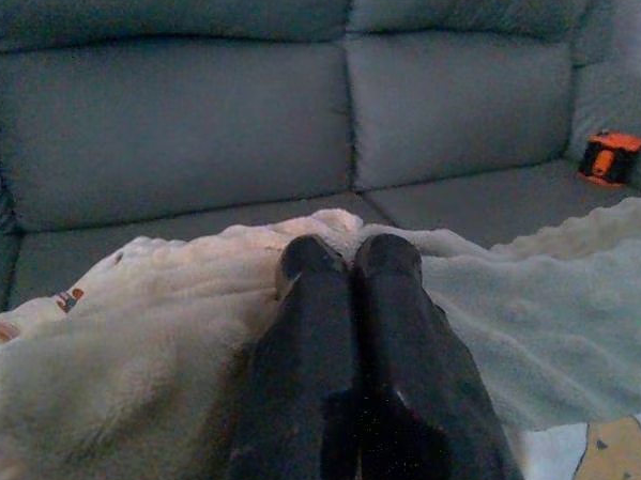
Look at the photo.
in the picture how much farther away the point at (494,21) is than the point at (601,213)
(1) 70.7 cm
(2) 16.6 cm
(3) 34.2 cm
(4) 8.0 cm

(1)

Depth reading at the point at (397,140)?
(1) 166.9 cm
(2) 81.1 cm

(2)

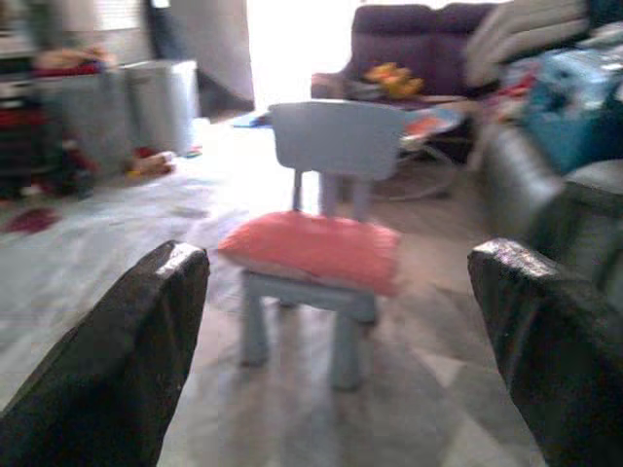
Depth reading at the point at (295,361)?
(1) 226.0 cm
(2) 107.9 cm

(2)

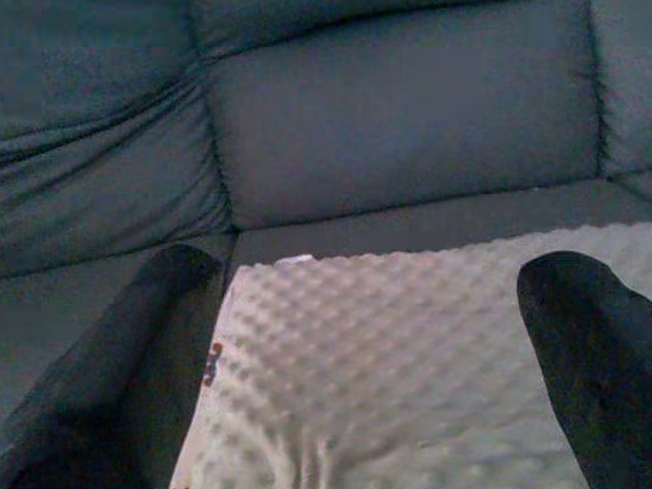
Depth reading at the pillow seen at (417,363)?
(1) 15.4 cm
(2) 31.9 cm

(2)

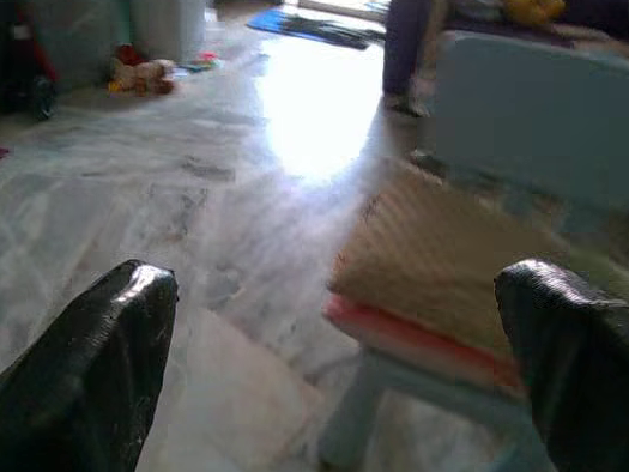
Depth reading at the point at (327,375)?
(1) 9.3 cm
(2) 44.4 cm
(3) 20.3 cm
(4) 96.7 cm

(4)

